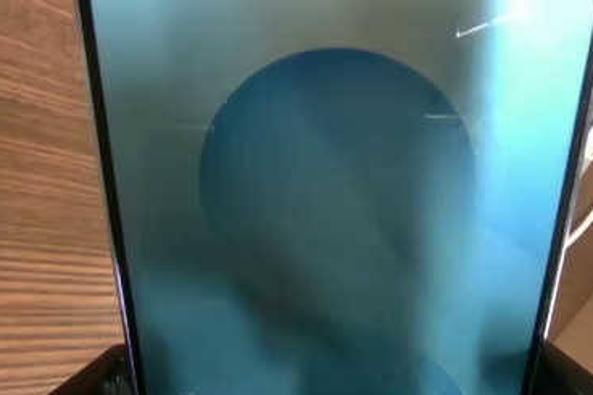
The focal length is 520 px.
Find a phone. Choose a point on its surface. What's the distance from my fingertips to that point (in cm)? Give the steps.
Where the fingertips would meet: at (326, 373), depth ~ 9.5 cm
Phone: at (342, 42), depth ~ 7.1 cm
Ahead = object depth - fingertip depth = 7.1 - 9.5 = -2.4 cm
Right of the fingertips ~ 0.2 cm
Down from the fingertips ~ -5.4 cm
Distance = sqrt(ahead**2 + right**2 + down**2) = sqrt((-2.4)**2 + 0.2**2 + (-5.4)**2) = 5.9 cm
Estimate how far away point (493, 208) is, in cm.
8.0
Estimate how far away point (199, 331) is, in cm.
8.9
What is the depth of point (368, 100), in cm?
7.4
